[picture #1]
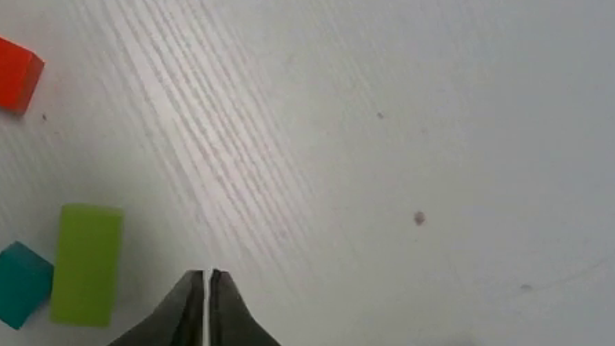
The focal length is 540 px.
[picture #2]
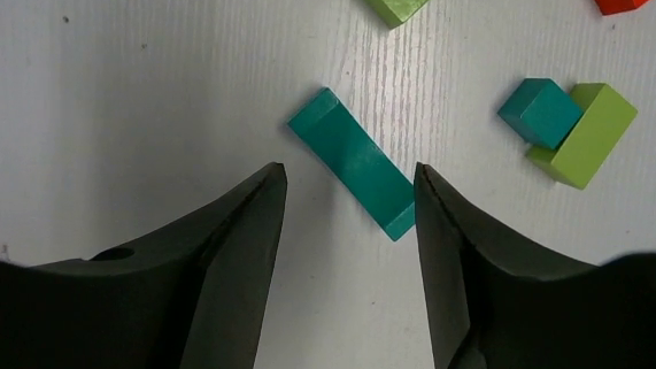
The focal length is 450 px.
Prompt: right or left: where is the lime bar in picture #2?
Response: right

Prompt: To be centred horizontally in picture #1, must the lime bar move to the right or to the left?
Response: right

